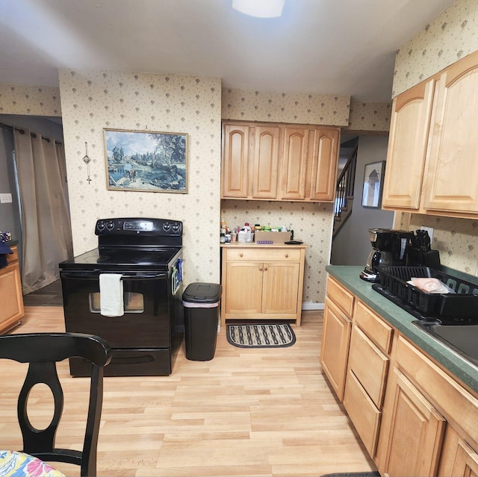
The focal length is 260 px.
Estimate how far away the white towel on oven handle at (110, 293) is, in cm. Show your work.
Endpoints: (111, 273), (112, 317)
True span ≈ 31.1 cm
Span in pixels = sqrt((112 - 111)^2 + (317 - 273)^2) = 44 px
Distance = focal length * true span / span in pixels = 260 * 31.1 / 44 = 183.8 cm
